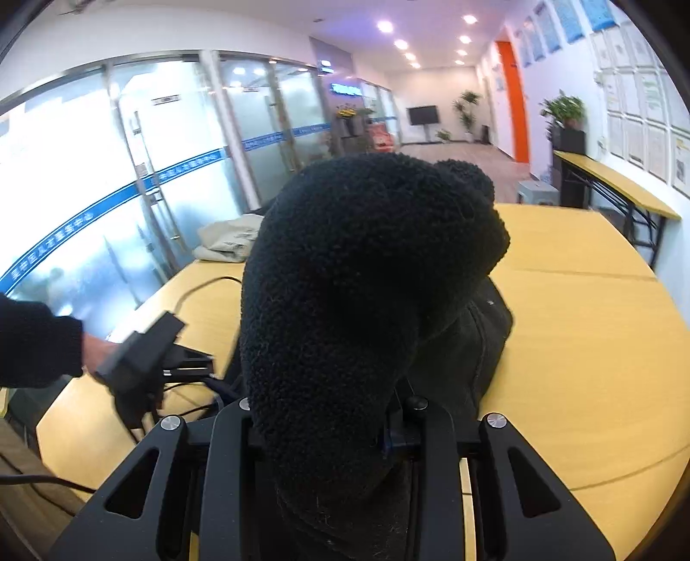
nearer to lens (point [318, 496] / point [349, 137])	point [318, 496]
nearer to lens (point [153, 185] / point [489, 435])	point [489, 435]
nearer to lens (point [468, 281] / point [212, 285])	point [468, 281]
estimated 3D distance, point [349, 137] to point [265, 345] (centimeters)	405.1
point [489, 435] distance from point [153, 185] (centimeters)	204.2
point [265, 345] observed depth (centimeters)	6.2
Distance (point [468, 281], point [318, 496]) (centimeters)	7.8
